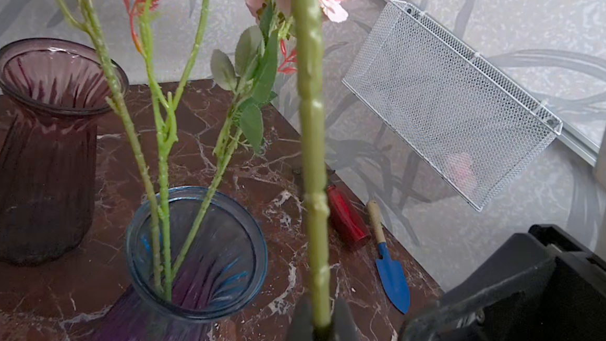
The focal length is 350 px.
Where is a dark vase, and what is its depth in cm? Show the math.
Position in the image: (36, 208)
Opposite edges: (31, 265), (56, 39)
Size in pixels = sqrt((56 - 31)**2 + (265 - 39)**2) = 227 px
Real size ~ 22.5 cm
Depth = focal length * real size / size in pixels = 350 * 22.5 / 227 = 34.7 cm
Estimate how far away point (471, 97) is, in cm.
65.2
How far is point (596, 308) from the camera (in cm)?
14.5
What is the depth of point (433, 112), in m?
0.689
